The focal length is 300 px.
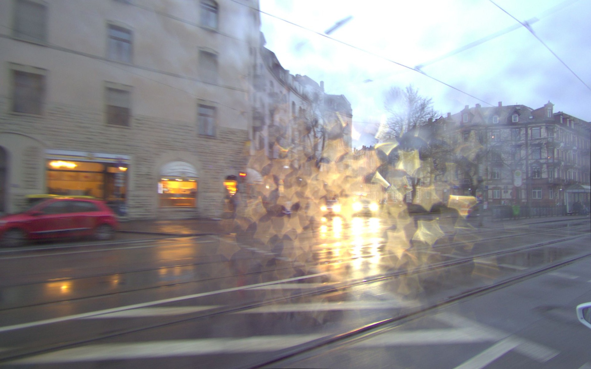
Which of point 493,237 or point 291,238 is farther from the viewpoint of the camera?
point 493,237

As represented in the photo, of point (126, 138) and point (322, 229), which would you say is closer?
point (322, 229)

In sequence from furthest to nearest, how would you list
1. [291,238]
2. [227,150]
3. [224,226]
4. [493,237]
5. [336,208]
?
[336,208] → [227,150] → [493,237] → [224,226] → [291,238]

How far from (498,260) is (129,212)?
66.3ft

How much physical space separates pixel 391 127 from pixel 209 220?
2352cm

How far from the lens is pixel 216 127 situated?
20.1 meters

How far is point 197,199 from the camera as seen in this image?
19289 millimetres

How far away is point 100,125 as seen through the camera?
644 inches

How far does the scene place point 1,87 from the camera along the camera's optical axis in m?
14.2

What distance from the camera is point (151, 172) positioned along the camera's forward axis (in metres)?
17.8

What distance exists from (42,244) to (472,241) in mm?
19449

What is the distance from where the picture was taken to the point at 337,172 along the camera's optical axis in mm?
50982

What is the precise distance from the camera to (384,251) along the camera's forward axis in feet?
89.4

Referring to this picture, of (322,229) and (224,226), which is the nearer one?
(322,229)

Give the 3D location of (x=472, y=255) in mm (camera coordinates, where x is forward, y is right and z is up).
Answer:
(16638, 9598, -3618)

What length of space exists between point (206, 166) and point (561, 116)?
75.3 m

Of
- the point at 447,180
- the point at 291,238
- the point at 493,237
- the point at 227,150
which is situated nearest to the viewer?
the point at 291,238

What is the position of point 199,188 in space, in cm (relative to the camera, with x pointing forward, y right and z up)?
(1936, -627, -13)

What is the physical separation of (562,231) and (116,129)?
22.4 meters

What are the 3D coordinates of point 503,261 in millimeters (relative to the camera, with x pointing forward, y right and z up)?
(15862, 10781, -3764)

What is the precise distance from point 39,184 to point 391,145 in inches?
1183

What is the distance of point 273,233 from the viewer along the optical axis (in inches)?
488

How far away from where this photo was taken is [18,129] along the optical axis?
47.5ft
